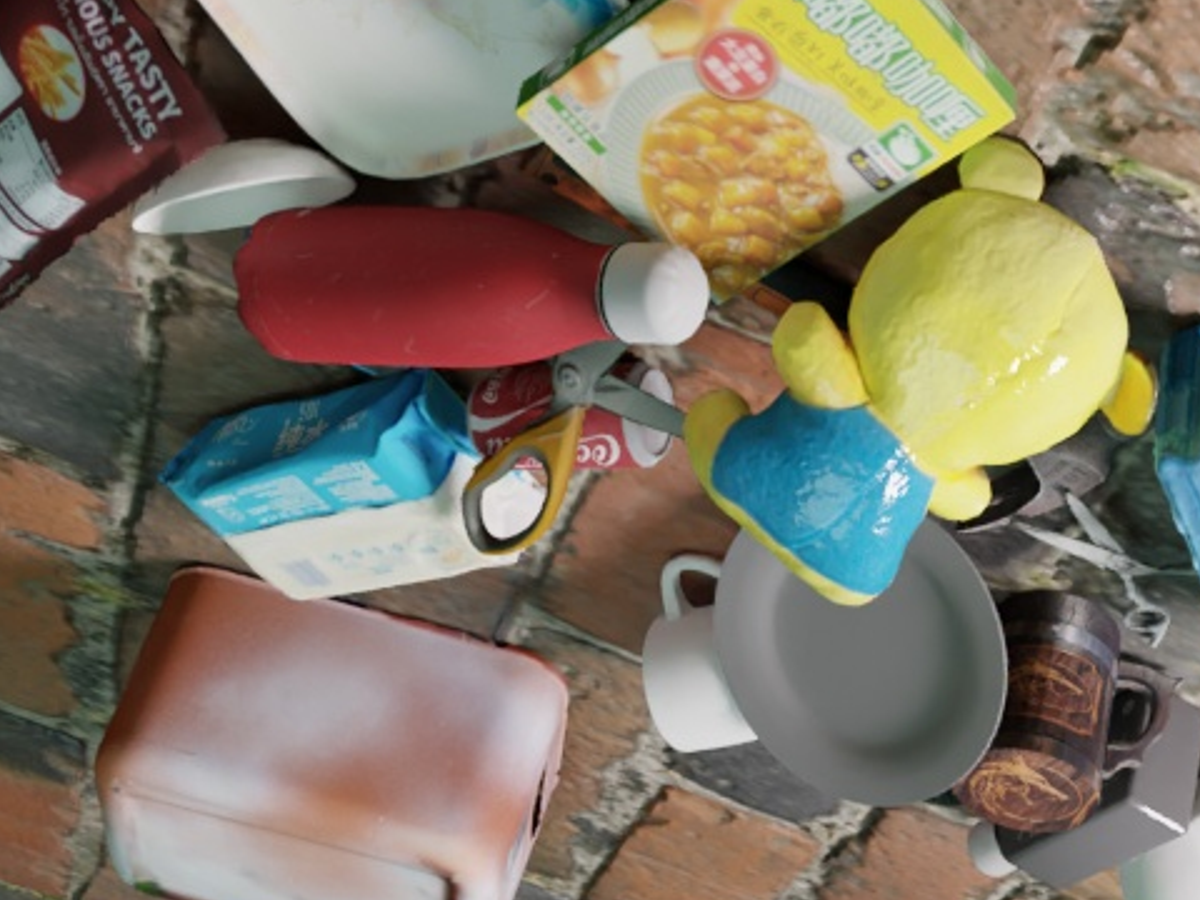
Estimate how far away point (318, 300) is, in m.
1.139
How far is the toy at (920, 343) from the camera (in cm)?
102.7
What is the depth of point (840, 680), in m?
1.209
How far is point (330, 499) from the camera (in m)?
1.222
